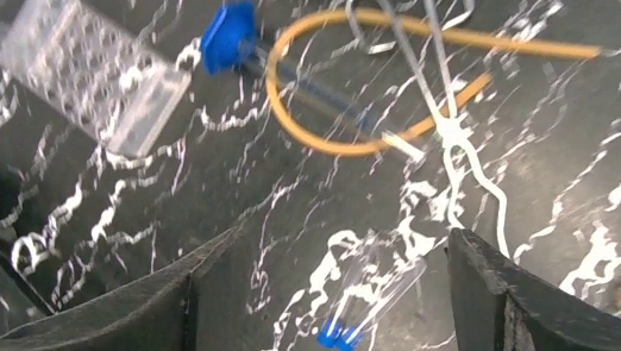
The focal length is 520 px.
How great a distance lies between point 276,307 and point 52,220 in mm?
206

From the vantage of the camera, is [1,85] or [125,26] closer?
[125,26]

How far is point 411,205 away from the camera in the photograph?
35.2 cm

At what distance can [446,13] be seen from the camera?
1.151 feet

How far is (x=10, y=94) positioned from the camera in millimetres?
470

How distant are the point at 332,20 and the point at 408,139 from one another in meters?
0.105

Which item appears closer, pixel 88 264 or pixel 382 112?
pixel 382 112

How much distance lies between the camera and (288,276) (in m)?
0.378

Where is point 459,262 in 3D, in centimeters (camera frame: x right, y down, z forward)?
(3.8, 2.2, 12.5)

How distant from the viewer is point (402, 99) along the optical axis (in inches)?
14.12

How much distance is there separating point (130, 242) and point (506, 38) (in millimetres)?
320

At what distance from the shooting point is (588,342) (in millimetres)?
60

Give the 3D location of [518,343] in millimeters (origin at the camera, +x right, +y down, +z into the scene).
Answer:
(32, 26, 76)

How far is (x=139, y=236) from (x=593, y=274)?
1.088ft

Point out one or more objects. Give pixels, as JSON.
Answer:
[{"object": "clear blue-capped vials", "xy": [376, 312]}]

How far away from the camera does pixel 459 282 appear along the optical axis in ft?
0.411

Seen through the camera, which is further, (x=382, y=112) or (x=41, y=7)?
(x=41, y=7)

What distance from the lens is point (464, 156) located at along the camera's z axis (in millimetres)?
342
